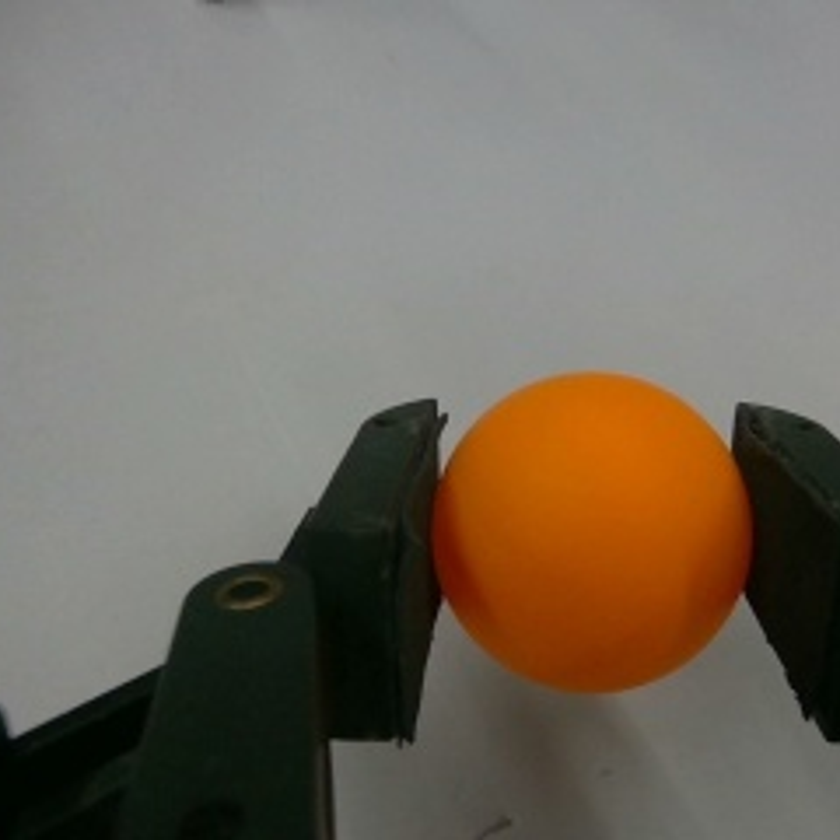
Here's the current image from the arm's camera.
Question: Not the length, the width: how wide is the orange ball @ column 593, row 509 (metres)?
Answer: My estimate is 0.04 m.

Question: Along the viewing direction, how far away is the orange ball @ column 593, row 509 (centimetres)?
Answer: I'd say 8 cm.

